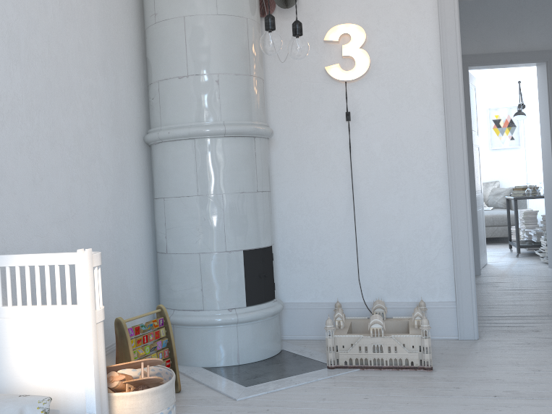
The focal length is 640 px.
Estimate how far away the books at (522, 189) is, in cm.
787.3
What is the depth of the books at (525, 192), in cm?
787.4
